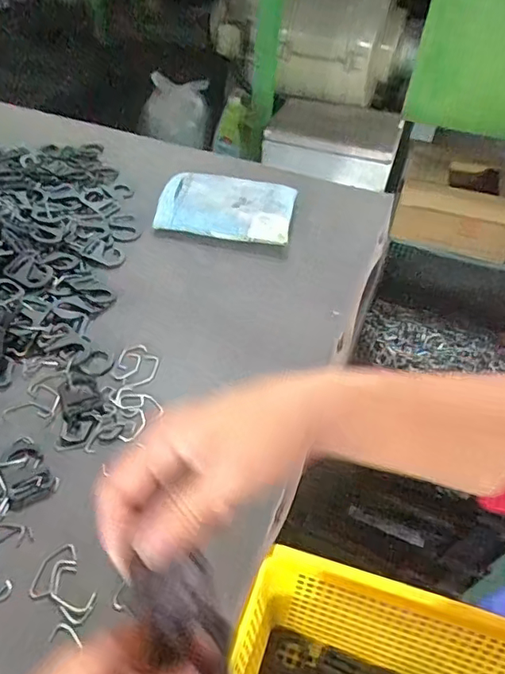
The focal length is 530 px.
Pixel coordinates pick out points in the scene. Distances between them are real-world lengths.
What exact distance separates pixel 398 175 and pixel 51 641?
1734 mm

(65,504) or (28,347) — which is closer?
(65,504)

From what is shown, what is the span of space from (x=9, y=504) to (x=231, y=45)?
1.825 metres

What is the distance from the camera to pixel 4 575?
34.9 centimetres

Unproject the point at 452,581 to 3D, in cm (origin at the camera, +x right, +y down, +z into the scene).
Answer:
(28.7, 35.1, 77.5)

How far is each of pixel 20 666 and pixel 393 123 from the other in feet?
7.207

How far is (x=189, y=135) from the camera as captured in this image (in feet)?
6.745

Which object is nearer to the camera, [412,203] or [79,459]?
[79,459]

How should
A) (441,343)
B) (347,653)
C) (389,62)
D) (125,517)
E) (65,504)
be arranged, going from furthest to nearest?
1. (389,62)
2. (441,343)
3. (347,653)
4. (65,504)
5. (125,517)

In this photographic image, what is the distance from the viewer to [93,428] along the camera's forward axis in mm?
438

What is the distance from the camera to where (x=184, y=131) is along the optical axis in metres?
2.046

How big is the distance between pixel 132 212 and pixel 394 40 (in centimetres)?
154.8

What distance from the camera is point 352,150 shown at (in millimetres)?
1652

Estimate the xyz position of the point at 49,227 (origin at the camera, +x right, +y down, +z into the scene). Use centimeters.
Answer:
(-24.0, -12.9, 61.6)

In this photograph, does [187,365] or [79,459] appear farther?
[187,365]

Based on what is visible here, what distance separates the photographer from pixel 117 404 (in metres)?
0.457

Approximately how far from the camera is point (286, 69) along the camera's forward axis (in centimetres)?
179.8

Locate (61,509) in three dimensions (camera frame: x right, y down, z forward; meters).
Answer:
(-0.142, 0.128, 0.384)

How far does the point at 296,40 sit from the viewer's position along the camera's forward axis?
1.728 metres

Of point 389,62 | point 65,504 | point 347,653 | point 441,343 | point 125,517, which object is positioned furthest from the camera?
point 389,62

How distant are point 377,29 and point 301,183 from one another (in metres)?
1.329

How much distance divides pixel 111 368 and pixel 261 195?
31.1cm

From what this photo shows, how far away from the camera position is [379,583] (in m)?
0.391
